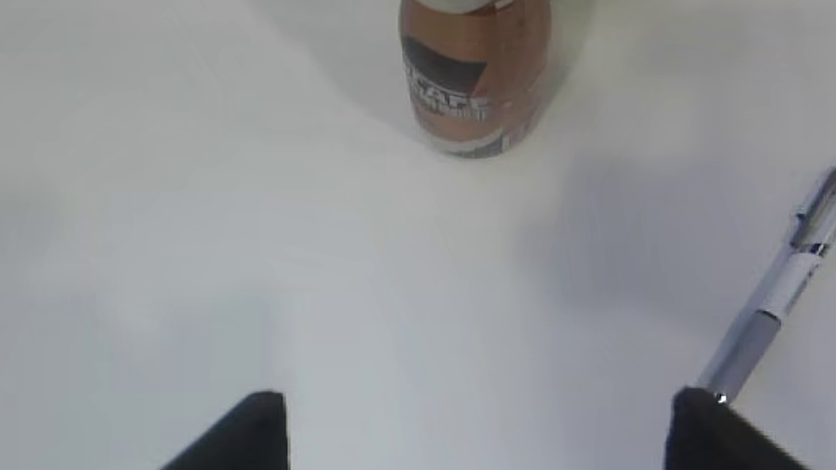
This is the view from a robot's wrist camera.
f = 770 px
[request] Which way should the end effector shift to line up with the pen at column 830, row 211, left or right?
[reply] Right
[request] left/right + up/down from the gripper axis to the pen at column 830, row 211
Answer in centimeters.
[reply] 15.5 centimeters to the right; 3.5 centimeters down
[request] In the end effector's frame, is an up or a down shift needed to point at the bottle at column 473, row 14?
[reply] Up
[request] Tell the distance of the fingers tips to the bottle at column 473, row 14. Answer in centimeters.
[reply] 16.9 centimeters
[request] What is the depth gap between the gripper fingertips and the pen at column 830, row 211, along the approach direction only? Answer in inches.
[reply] 8.5 inches
